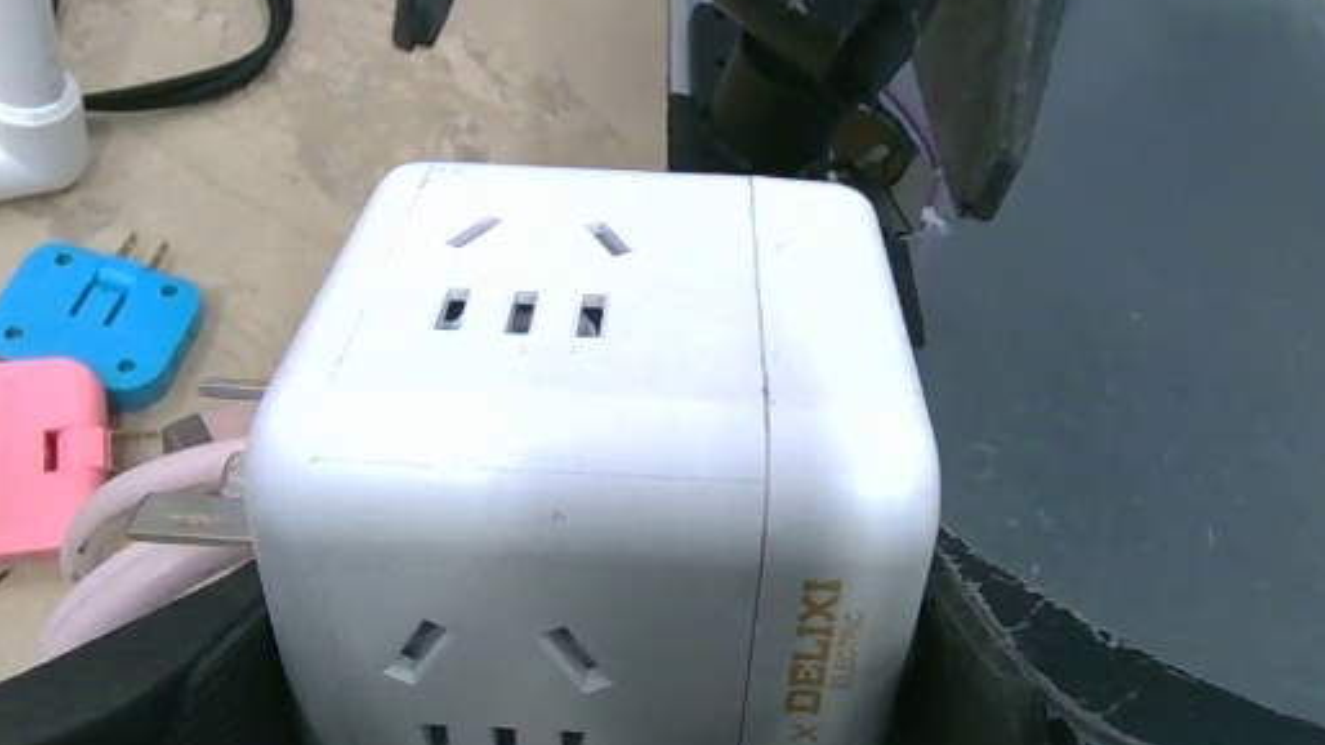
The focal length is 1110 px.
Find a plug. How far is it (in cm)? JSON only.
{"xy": [91, 308], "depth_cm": 40.3}
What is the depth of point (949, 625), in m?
0.095
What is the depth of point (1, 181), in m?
0.421
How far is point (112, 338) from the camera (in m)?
0.399
